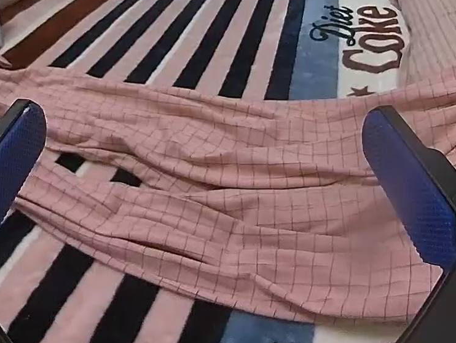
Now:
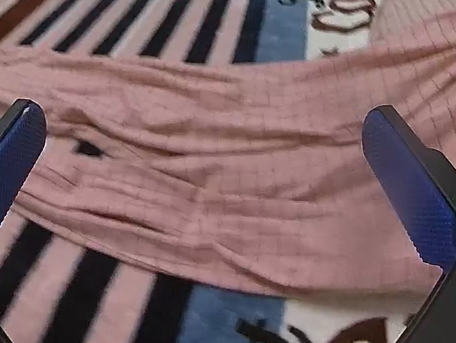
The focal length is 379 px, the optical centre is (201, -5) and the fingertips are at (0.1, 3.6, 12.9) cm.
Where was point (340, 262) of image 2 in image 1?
[368, 292]
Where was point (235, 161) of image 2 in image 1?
[271, 195]
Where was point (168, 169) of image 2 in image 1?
[207, 201]
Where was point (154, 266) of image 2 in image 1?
[194, 294]
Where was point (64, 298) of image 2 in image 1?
[102, 322]
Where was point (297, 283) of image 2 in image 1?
[327, 311]
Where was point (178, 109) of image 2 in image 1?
[217, 143]
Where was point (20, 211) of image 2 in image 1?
[58, 236]
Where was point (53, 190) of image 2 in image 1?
[92, 217]
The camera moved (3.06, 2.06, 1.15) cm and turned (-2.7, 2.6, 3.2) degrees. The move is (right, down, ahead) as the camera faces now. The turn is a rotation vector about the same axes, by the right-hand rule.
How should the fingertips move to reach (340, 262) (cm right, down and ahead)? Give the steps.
Same point in image 1: (368, 292)
Lens distortion: too large to triangulate
Depth by eye ~ 20.2 cm
Right of the camera ~ 9.6 cm
Down from the camera ~ 18.5 cm
Offset = (right, down, depth) - fingertips = (9.6, 18.5, 20.2) - (0.1, 3.6, 12.9) = (9.5, 14.9, 7.3) cm
Would the fingertips close on that exact spot? no
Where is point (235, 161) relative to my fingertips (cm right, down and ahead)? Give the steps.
Same point in image 1: (271, 195)
Lens distortion: too large to triangulate
Depth by eye ~ 30.7 cm
Right of the camera ~ 2.9 cm
Down from the camera ~ 14.4 cm
Offset = (right, down, depth) - fingertips = (2.9, 14.4, 30.7) - (0.1, 3.6, 12.9) = (2.8, 10.8, 17.8) cm
Would the fingertips close on that exact spot? no
